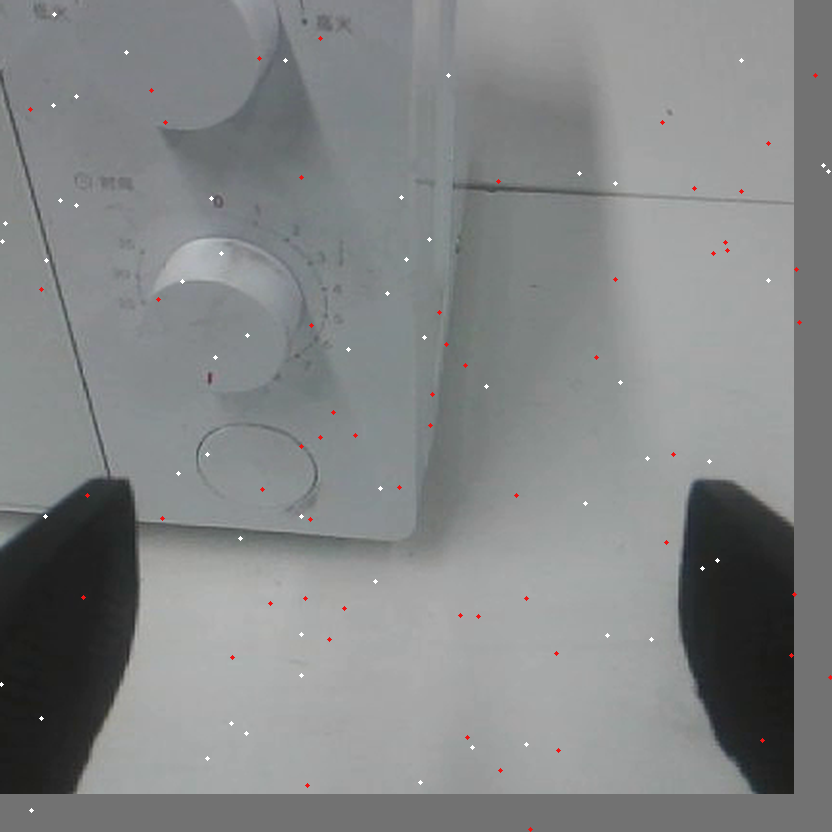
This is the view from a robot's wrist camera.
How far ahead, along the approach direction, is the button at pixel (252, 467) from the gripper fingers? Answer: 14.6 cm
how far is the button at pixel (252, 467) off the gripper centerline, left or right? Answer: left by 4.4 cm
